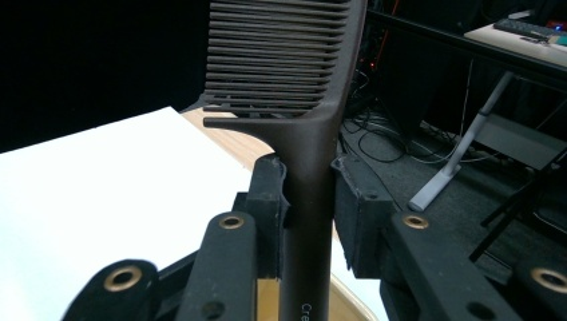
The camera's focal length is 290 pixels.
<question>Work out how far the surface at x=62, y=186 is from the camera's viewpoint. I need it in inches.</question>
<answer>13in.</answer>
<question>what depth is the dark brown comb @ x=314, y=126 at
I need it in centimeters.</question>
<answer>9cm.</answer>
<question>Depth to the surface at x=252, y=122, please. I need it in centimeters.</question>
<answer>9cm.</answer>
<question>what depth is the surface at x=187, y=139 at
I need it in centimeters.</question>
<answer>43cm.</answer>
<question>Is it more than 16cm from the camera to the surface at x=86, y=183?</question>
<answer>Yes.</answer>
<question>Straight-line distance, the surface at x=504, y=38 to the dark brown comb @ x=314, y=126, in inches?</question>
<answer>45in.</answer>
